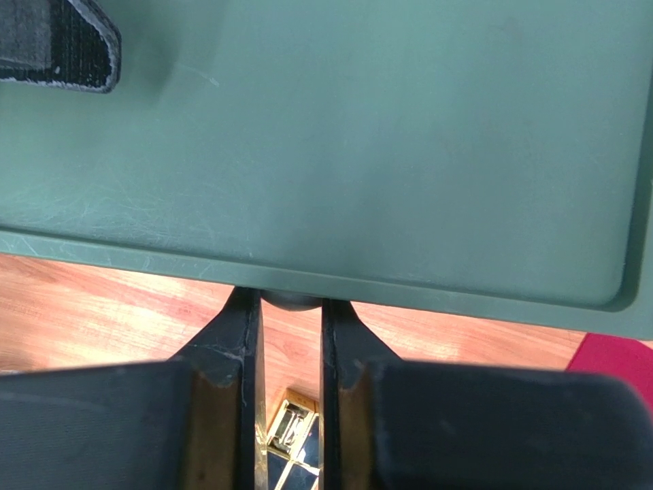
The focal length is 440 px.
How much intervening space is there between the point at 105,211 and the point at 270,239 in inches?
1.59

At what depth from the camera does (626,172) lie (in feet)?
0.356

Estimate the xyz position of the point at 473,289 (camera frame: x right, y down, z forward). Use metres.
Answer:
(0.035, 0.011, 0.107)

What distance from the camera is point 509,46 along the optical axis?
107 mm

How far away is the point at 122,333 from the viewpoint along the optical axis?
1.027 feet

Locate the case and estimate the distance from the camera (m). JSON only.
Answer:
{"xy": [294, 441], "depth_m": 0.300}

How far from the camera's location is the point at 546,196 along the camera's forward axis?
0.108 metres

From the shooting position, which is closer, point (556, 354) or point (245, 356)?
point (245, 356)

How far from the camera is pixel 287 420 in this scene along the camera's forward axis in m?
0.300

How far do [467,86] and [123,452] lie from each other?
103mm

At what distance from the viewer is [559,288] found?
0.355ft

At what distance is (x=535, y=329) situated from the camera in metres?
0.334

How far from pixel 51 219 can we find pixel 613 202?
13.5cm

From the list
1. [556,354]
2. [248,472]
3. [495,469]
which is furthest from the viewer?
[556,354]

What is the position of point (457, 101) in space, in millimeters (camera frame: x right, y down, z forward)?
(31, -34, 107)

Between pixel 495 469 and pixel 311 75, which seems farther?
pixel 311 75

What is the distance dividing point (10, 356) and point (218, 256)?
0.301m

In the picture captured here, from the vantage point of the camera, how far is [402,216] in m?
0.106
